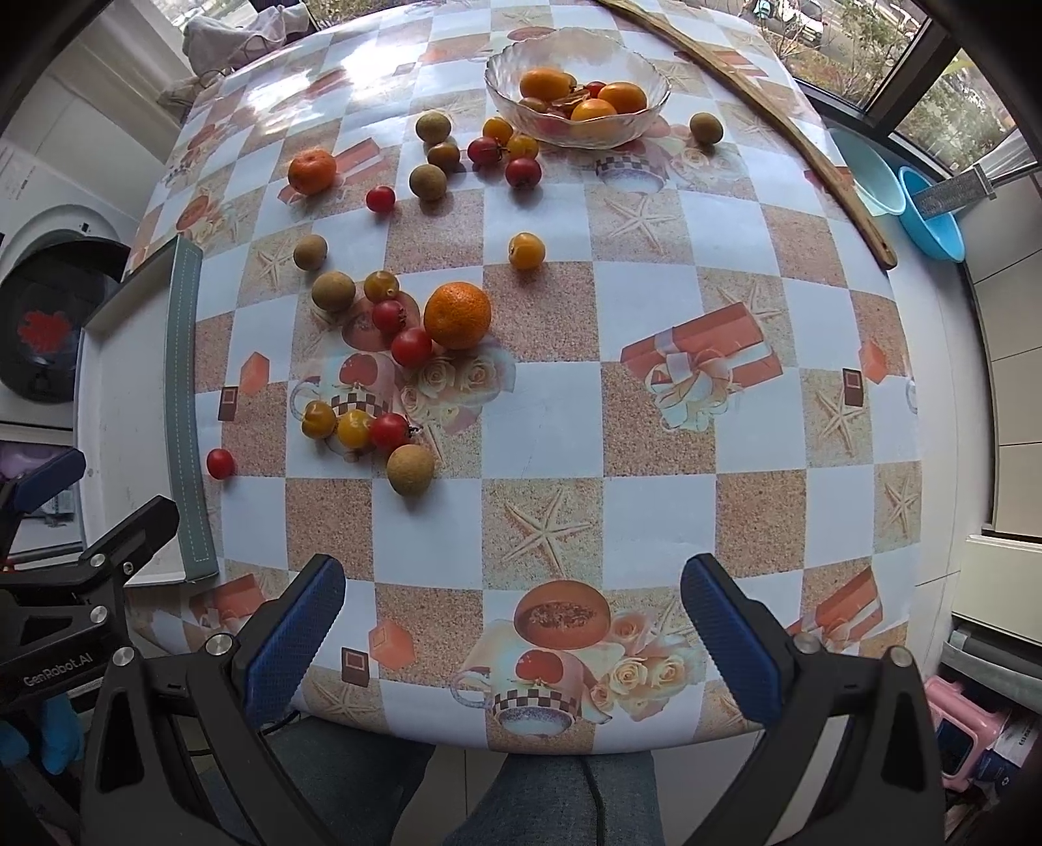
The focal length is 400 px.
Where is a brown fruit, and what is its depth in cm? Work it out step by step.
Location: (410, 465)
Opposite edges: (410, 444), (410, 496)
Size in pixels = 496 - 444 = 52 px
Actual size ~ 2.7 cm
Depth = focal length * actual size / size in pixels = 400 * 2.7 / 52 = 20.8 cm
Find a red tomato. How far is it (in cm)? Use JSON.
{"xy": [410, 347], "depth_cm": 20.7}
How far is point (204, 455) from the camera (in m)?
0.238
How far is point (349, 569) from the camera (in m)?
0.220
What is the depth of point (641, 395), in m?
0.210
